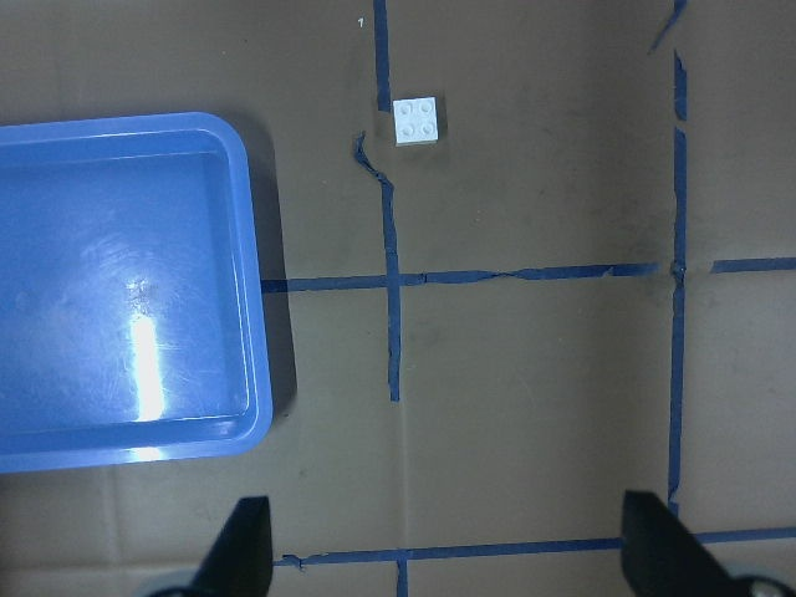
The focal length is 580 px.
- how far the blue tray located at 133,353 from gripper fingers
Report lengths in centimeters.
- It's 38.8 centimeters.
